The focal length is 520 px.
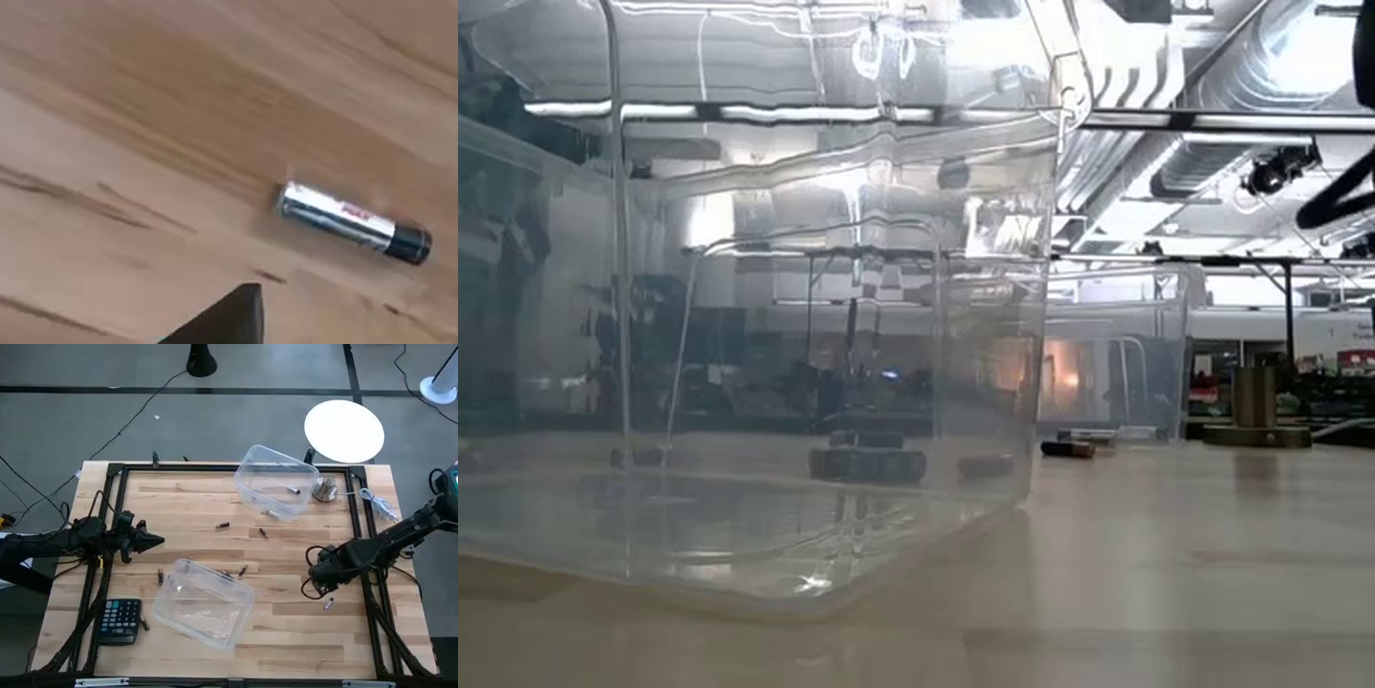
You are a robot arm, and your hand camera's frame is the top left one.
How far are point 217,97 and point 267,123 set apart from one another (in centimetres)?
1.3

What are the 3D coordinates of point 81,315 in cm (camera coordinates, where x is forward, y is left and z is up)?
(14.9, 4.0, -4.0)

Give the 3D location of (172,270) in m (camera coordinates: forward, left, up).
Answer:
(0.142, 0.015, -0.027)

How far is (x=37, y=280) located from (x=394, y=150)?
0.100 m

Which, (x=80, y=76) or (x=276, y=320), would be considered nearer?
(x=80, y=76)

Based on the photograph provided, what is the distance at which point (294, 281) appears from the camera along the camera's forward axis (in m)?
0.141

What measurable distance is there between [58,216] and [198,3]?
0.063 m

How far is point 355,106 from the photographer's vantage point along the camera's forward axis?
12.3 cm

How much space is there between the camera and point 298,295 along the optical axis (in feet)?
0.470

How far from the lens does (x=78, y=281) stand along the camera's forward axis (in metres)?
0.145

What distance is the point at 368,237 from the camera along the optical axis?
13.1cm

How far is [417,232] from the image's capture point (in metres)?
0.132

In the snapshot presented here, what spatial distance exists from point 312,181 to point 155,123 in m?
0.040

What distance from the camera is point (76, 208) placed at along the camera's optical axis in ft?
0.451

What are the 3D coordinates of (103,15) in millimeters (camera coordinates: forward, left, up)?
(120, 26, 33)

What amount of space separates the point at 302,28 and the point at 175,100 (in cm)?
3.4

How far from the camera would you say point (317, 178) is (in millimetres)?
130

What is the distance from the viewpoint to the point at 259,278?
5.59 inches

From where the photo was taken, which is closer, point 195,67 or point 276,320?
point 195,67

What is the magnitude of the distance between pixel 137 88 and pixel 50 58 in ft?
0.062

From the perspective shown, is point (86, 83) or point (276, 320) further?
point (276, 320)
